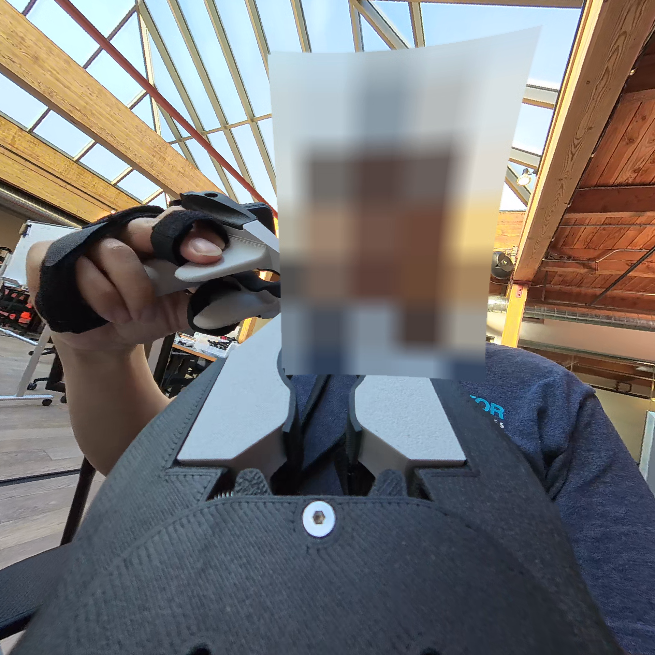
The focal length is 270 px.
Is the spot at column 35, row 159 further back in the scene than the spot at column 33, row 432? Yes
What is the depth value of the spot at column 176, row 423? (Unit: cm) Approximately 7.2 centimetres
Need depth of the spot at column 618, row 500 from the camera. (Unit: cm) Approximately 20.8 centimetres
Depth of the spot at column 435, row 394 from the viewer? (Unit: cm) Approximately 8.0 centimetres
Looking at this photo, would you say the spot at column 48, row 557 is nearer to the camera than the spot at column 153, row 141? Yes
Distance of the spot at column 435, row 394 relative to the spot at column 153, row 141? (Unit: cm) Approximately 529.2 centimetres
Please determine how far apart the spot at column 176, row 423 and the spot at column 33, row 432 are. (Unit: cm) Approximately 269.8 centimetres
